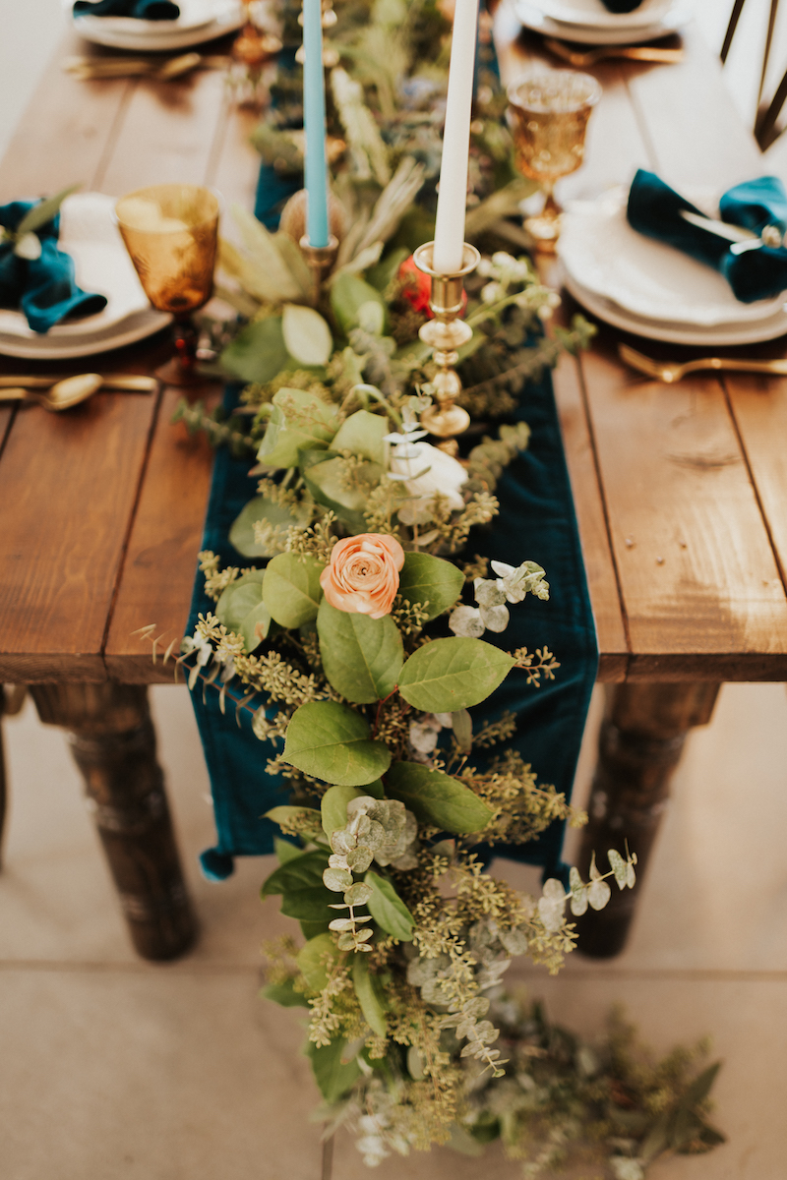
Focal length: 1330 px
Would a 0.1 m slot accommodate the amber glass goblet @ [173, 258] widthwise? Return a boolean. True
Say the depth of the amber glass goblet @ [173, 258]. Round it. Approximately 1.3 m.
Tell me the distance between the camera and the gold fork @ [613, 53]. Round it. Somewhere near 2.0 m.
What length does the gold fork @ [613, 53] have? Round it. around 0.2 m
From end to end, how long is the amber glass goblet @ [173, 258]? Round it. Estimated 0.2 m.
